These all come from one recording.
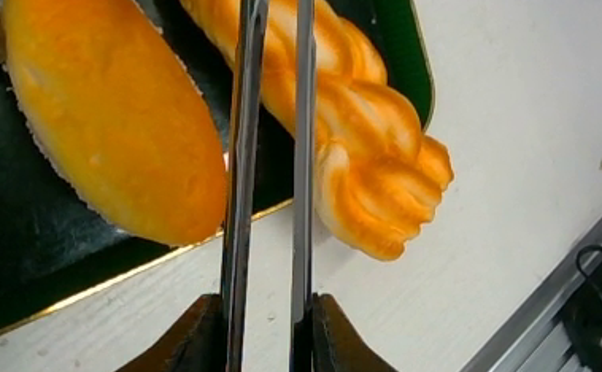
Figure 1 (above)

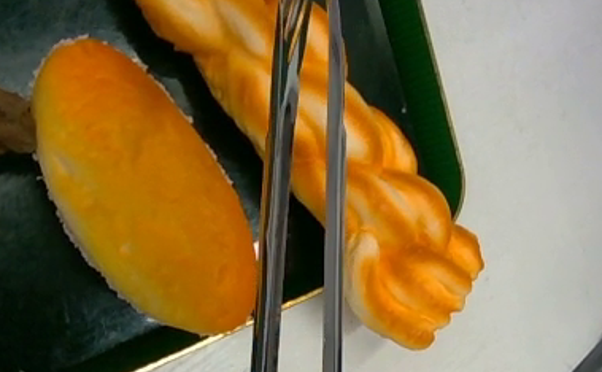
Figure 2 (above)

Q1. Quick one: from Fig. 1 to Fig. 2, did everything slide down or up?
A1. down

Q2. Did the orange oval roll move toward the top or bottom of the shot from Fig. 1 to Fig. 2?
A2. bottom

